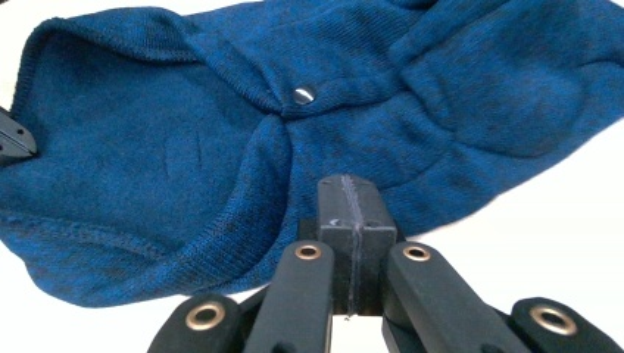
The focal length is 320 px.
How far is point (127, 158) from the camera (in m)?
0.182
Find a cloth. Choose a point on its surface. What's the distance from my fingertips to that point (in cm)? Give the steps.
Where the fingertips would meet: pixel (336, 194), depth ≈ 11.2 cm
Cloth: pixel (183, 147), depth ≈ 18.1 cm
Ahead = object depth - fingertip depth = 18.1 - 11.2 = 6.9 cm
Right of the fingertips ≈ -8.2 cm
Down from the fingertips ≈ -2.3 cm
Straight-line distance = √(ahead² + right² + down²) = √(6.9² + (-8.2)² + (-2.3)²) = 11.0 cm
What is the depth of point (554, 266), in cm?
14.0
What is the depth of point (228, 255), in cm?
12.5
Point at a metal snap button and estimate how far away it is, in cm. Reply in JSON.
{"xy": [303, 93], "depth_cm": 18.0}
